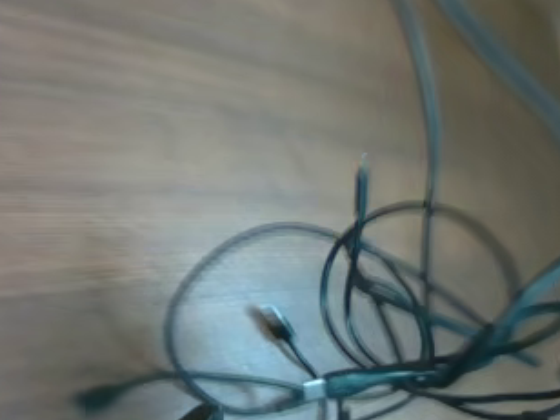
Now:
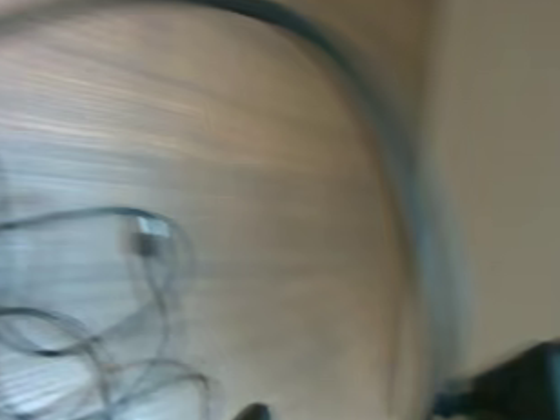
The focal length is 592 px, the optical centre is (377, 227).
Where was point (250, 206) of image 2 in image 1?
[463, 288]
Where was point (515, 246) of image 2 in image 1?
out of view
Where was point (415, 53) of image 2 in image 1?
out of view
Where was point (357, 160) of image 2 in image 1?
[535, 235]
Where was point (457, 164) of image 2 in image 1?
out of view
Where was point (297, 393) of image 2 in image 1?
out of view
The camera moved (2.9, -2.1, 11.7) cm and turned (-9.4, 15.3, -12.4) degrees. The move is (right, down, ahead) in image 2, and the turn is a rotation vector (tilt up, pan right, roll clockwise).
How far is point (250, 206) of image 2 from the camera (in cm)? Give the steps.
Same point in image 1: (463, 288)
Lens distortion: small
With the camera's turn undone = (463, 288) rotated by (9.4, -15.3, 12.4) degrees = (300, 191)
Disparity in x = 300 - 250 = 50 px
Pixels from centre = 300 - 377 = -77 px
Depth = (focal length * move right - pixels from centre * move ahead) / disparity = (592 * 2.9 - (-77) * 11.7) / 50 = (1716.8 - (-900.9)) / 50 = 2617.7 / 50 = 52.4 cm
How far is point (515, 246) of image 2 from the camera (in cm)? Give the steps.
Same point in image 1: out of view, so can't triangulate
Estimated depth ≈ 87.6 cm
